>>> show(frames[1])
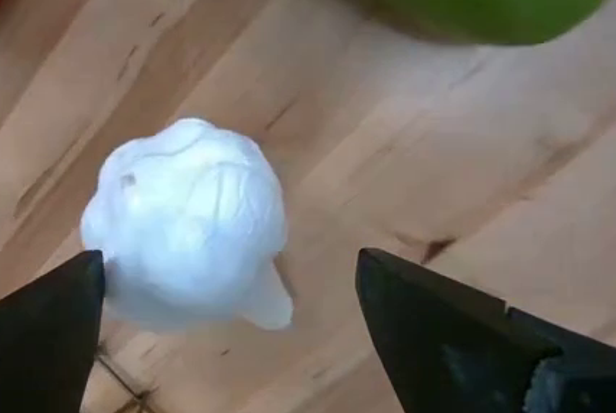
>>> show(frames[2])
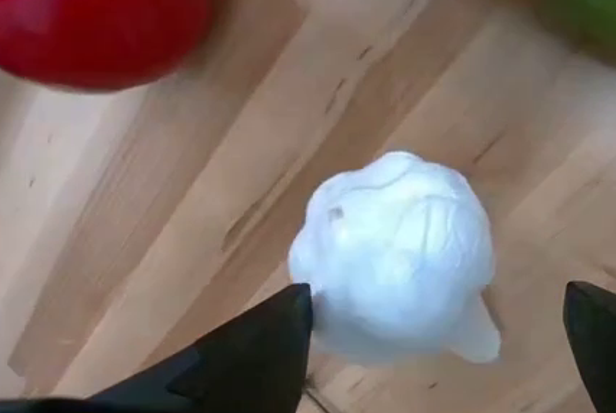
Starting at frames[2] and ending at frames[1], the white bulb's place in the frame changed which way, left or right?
left
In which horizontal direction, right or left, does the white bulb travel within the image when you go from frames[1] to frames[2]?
right
